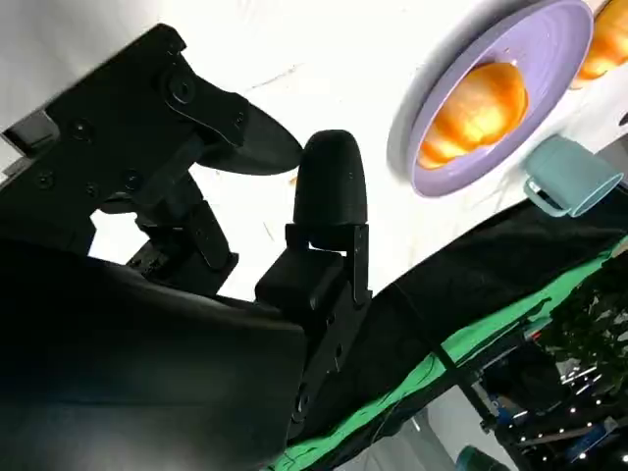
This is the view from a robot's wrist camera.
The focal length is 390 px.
(1) Checking: how far is the surface at x=378, y=88 from my camera right now? No need to be exact.
Solution: about 28 centimetres
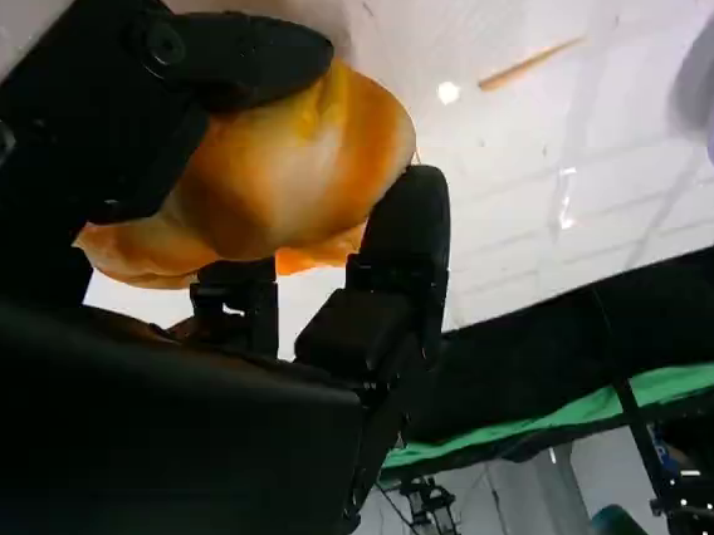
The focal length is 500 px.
(2) Checking: how far is the surface at x=602, y=199 from my camera right now? No need to be exact.
Solution: about 33 centimetres
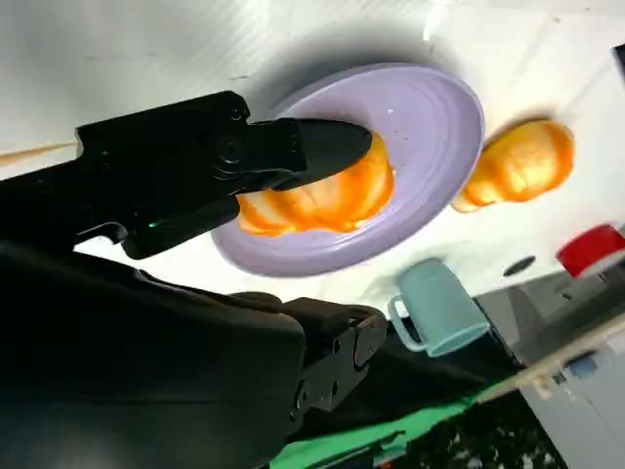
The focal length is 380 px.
(3) Checking: how far is the surface at x=354, y=225 from my camera right now? No need to be exact.
Solution: about 25 centimetres
